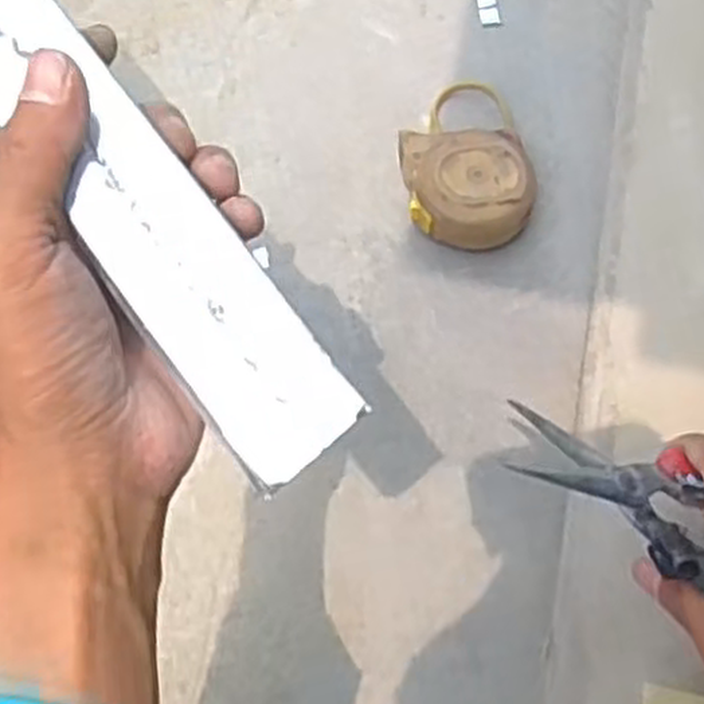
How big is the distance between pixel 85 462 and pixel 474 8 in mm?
512

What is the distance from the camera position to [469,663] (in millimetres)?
535

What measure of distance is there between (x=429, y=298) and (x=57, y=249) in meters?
0.36

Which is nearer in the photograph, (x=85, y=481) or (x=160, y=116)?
(x=85, y=481)

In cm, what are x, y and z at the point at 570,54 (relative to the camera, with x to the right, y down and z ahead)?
(15.6, -21.3, 64.5)

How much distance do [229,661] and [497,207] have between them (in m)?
0.29

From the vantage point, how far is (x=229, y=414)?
25.6 centimetres

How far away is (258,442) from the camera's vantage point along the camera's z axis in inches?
10.11

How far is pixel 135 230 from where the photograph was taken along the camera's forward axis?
26.2 centimetres

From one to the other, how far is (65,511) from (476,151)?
15.25 inches

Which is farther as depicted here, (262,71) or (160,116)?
(262,71)

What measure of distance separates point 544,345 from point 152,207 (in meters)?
0.36

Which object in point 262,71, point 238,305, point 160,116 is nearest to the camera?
point 238,305

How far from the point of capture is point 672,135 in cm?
58.6

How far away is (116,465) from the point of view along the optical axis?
26.7cm

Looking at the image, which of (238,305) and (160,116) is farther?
(160,116)

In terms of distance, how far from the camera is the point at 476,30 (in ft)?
2.15

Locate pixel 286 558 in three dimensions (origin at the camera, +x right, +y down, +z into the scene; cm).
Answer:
(-3.4, 10.7, 54.5)

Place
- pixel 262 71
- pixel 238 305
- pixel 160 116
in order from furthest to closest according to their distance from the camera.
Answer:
pixel 262 71 > pixel 160 116 > pixel 238 305

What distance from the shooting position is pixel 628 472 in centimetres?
45.1

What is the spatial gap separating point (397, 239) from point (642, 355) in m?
0.17

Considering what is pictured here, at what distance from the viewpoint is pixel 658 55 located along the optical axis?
0.61 meters

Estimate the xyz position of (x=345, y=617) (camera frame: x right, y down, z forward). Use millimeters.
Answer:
(-2, 136, 540)
